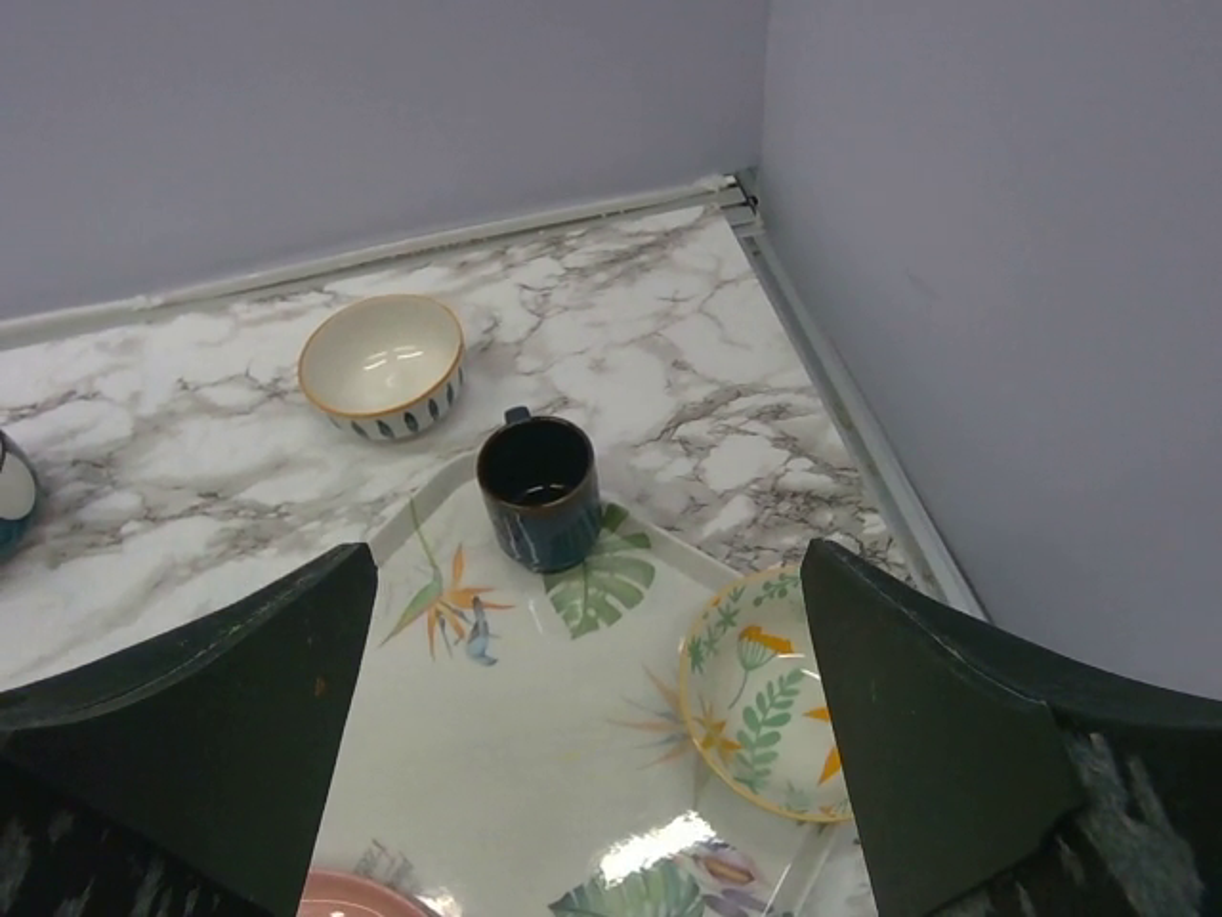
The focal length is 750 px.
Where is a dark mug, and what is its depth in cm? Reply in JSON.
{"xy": [537, 472], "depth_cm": 44.5}
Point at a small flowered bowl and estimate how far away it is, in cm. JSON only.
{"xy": [753, 705], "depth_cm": 38.8}
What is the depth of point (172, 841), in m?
0.082
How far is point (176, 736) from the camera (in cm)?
8.3
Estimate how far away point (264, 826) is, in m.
0.103
